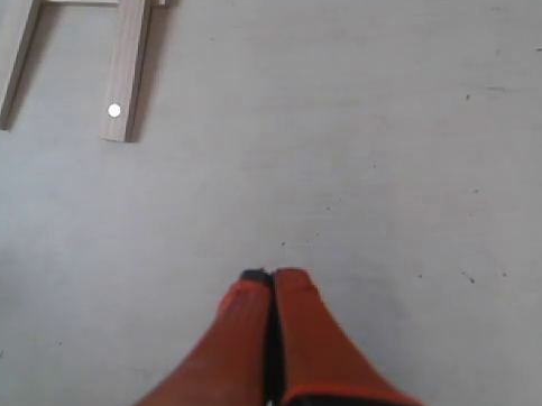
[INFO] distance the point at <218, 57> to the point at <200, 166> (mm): 62
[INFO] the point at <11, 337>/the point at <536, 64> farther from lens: point at <11, 337>
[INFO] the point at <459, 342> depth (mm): 257
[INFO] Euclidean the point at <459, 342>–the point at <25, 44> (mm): 297
